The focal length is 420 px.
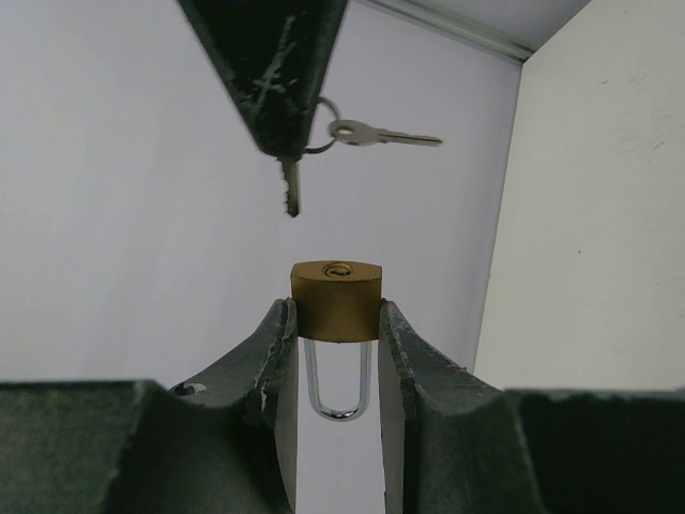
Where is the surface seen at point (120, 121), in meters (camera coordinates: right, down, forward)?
(-0.332, -0.208, 0.620)

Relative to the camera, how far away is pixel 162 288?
0.602 m

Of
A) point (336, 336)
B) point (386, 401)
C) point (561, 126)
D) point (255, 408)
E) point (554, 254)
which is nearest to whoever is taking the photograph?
point (255, 408)

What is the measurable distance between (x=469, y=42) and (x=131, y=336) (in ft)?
2.494

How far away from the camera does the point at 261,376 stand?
82 mm

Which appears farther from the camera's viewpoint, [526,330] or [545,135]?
[545,135]

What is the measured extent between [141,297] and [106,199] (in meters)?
0.150

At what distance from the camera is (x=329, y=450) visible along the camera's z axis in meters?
0.624

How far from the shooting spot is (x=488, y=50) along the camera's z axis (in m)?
0.779

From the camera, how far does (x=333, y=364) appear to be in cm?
16.0

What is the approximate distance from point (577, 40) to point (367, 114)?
1.084ft

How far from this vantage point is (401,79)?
2.415 ft

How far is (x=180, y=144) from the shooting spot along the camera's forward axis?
0.635 meters

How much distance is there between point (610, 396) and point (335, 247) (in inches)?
25.05

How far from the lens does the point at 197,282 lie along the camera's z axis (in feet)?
2.014

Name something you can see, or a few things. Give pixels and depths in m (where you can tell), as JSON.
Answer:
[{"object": "key", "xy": [290, 189]}, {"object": "small brass padlock", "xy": [336, 300], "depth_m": 0.132}]

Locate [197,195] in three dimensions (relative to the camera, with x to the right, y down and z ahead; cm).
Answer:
(-21.9, -9.9, 63.0)

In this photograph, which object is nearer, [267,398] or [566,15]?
[267,398]
